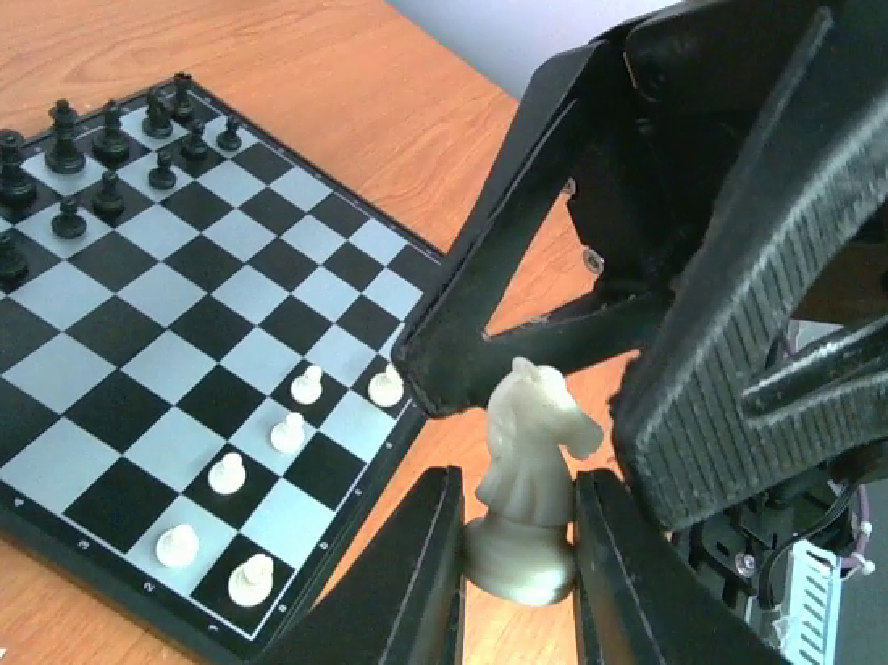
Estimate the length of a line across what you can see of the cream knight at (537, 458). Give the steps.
Physical span ≈ 3.1 cm
Edge pixels: (508, 600), (556, 371)
Span in the image = √((556 - 508)² + (600 - 371)²) = 234 px
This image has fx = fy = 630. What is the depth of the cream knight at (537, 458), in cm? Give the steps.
Depth = focal length × physical span / span in the image = 630 × 3.1 / 234 = 8.3 cm
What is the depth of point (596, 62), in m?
0.126
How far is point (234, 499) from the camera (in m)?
0.294
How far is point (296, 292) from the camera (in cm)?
38.1
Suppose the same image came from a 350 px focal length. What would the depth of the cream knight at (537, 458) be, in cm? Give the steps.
Depth = focal length × physical span / span in the image = 350 × 3.1 / 234 = 4.6 cm
